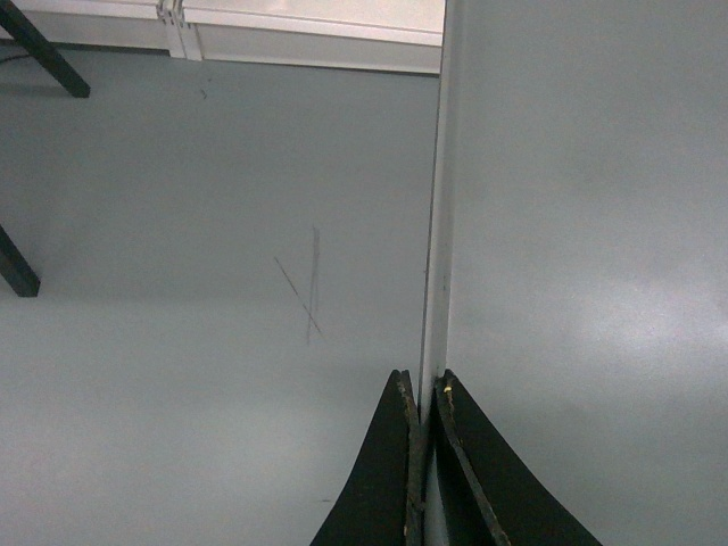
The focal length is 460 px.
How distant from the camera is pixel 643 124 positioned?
0.130m

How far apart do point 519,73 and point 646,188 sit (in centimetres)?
4.8

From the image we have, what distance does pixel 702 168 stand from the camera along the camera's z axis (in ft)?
0.427

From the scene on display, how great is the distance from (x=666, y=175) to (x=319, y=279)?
883 millimetres

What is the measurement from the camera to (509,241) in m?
0.116

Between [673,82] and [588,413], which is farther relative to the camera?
[673,82]

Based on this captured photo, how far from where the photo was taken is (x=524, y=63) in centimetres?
13.3

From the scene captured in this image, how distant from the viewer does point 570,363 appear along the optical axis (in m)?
0.108

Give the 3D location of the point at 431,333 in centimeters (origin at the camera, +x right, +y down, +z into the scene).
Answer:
(1.2, 1.1, 9.8)

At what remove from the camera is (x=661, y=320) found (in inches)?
4.42

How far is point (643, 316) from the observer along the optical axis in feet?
0.368

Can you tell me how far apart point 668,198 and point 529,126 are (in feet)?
0.138

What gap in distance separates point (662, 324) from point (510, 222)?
0.146 ft

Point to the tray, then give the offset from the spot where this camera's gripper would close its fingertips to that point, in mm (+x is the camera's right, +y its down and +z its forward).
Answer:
(580, 228), offset (45, -37, 19)

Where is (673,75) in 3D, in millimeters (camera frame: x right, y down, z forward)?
(89, -62, 136)

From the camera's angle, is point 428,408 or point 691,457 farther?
point 691,457

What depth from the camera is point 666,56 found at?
138 millimetres

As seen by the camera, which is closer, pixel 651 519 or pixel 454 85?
pixel 651 519
